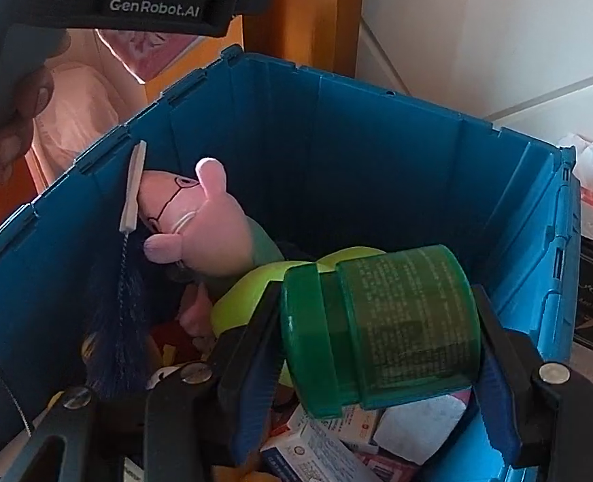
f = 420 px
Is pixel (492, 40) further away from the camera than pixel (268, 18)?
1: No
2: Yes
1
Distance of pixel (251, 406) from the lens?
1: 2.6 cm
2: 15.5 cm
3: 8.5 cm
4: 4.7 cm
3
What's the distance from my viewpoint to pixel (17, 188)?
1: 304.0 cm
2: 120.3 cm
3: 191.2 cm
2
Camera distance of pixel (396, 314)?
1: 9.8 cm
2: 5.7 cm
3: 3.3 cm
1
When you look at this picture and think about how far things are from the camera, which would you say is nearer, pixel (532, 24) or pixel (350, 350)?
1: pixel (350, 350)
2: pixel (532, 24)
1
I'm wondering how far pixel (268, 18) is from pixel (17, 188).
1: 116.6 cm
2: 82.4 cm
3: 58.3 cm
1
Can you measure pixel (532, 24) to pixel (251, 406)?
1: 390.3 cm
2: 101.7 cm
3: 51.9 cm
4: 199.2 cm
3
